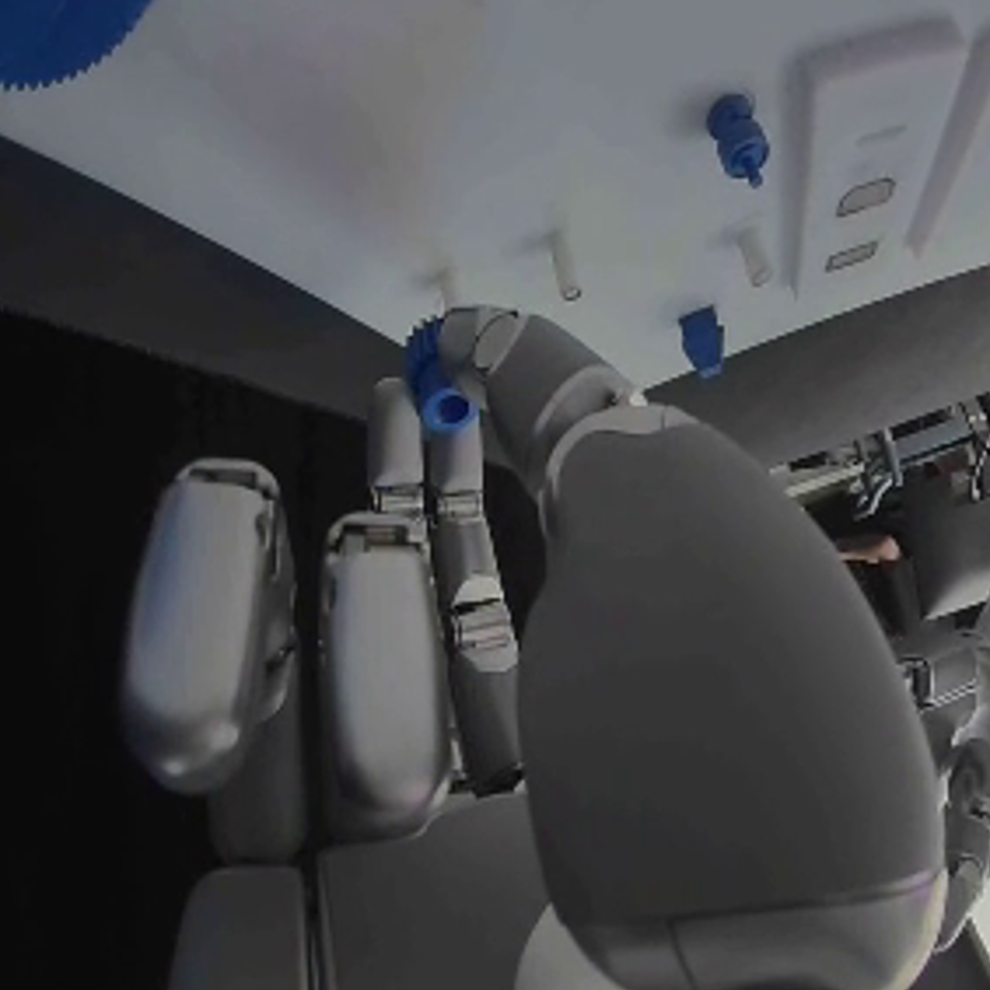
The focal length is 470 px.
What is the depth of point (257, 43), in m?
0.064
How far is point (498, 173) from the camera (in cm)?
11.6
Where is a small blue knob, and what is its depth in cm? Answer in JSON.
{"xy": [743, 145], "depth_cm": 10.5}
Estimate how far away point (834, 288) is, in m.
0.197
